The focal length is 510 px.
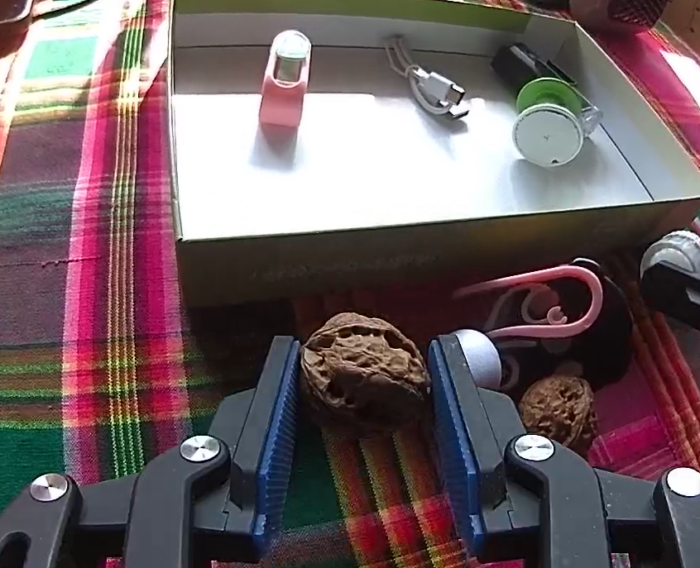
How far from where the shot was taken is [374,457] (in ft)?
0.48

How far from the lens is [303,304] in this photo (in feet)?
0.55

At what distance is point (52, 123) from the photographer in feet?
0.61

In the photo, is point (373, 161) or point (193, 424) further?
point (373, 161)

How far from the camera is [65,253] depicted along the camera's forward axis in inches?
6.21

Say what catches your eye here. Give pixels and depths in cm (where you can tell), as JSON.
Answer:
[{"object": "pink ear hook", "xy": [594, 299], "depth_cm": 14.4}, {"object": "pink clip", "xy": [283, 78], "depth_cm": 20.4}, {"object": "wrinkled brown walnut", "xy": [364, 371], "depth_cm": 10.8}, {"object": "open grey box", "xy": [364, 251], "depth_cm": 15.3}, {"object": "white USB cable", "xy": [434, 90]}]

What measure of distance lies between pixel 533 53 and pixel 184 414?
0.26 meters

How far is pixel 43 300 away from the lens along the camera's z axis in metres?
0.15

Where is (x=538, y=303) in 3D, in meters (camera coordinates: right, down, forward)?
(0.060, 0.007, 0.157)

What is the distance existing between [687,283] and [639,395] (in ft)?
0.16

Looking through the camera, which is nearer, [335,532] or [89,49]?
[335,532]

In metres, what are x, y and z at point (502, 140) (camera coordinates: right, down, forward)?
(0.076, -0.070, 0.236)

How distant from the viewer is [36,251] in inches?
6.10

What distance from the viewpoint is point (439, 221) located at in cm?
15.0

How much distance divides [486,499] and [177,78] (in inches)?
8.27

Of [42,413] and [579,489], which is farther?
[42,413]

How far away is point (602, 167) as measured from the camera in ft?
0.81

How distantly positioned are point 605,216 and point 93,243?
189 millimetres
